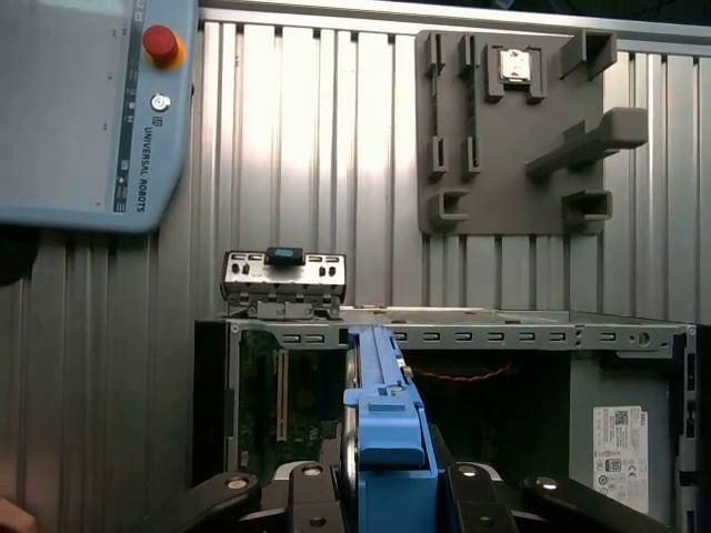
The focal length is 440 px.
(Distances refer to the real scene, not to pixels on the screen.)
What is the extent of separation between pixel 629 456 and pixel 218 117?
470 mm

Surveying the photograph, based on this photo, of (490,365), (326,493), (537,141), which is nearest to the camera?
(326,493)

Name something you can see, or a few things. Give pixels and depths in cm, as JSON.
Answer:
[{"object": "grey fixture plate", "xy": [511, 123], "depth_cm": 47.3}, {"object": "teach pendant", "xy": [90, 111], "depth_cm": 40.9}]

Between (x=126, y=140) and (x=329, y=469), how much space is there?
0.405m

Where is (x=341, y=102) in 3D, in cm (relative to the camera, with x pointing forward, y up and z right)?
(46.3, 17.8, -1.5)

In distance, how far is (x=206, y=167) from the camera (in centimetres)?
44.7

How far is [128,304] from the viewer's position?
437 mm

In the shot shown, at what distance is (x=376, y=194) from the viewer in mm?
464

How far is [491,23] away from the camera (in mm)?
480

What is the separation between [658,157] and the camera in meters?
0.497

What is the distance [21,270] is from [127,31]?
252 mm

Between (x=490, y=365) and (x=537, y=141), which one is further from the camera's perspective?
(x=537, y=141)

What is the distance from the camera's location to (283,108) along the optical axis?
1.499ft

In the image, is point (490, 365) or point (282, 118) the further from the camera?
point (282, 118)

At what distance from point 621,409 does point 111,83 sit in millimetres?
516

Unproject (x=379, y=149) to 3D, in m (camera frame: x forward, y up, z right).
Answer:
(0.465, 0.129, 0.025)

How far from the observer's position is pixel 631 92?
49.7cm

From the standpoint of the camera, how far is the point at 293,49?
0.459m
